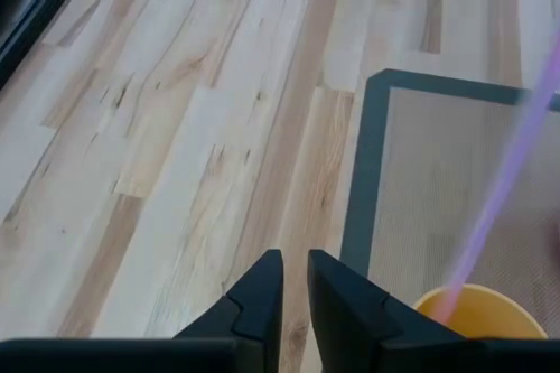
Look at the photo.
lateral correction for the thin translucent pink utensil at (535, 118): right
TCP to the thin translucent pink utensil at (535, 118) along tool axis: 29.6 cm
